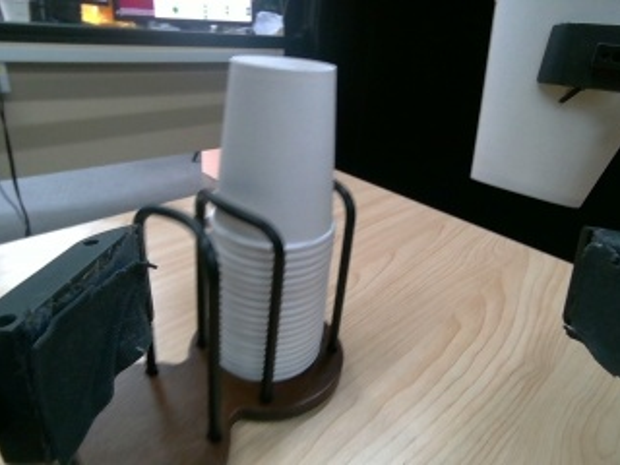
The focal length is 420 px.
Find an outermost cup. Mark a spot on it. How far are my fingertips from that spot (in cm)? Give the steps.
Where the fingertips would meet: pixel (349, 260), depth ≈ 11.4 cm
Outermost cup: pixel (276, 181), depth ≈ 21.2 cm
Forward = object depth − fingertip depth = 21.2 − 11.4 = 9.8 cm
Right of the fingertips ≈ -2.8 cm
Down from the fingertips ≈ -3.3 cm
Total distance = √(forward² + right² + down²) = √(9.8² + (-2.8)² + (-3.3)²) = 10.7 cm
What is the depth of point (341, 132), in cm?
155.5
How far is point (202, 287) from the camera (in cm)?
26.7
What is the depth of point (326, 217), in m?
0.240
